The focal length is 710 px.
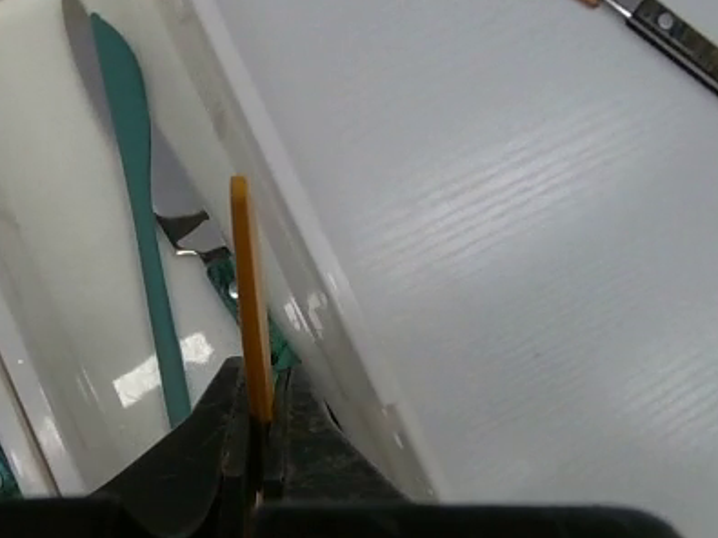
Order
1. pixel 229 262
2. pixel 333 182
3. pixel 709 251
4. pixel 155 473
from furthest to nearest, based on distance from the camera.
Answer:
pixel 709 251 > pixel 333 182 > pixel 229 262 > pixel 155 473

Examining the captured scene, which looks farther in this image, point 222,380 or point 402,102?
point 402,102

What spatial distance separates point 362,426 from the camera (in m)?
0.244

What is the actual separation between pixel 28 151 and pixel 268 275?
0.098 meters

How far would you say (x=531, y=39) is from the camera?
0.294 meters

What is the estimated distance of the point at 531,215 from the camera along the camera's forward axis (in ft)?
0.926

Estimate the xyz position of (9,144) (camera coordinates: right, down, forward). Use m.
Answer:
(-0.126, -0.045, 0.248)

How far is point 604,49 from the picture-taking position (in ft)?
0.980

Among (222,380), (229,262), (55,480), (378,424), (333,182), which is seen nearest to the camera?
(222,380)

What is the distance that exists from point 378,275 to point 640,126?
124 mm

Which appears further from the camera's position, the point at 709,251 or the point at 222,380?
the point at 709,251

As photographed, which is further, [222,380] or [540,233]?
[540,233]

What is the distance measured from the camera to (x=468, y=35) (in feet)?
0.952

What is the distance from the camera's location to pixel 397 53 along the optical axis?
0.284 m

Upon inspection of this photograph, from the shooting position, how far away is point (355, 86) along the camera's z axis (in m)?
0.279

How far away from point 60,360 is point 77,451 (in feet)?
0.178

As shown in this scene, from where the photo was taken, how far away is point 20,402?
0.186 m

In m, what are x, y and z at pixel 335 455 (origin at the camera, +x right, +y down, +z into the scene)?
(-0.003, 0.024, 0.092)

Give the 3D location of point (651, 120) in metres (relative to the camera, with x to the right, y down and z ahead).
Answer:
(0.117, -0.059, 0.297)

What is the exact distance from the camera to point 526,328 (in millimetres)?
275

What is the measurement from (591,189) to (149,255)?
0.172 metres

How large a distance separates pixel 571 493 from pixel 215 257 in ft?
0.517

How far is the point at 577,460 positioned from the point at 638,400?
0.111ft
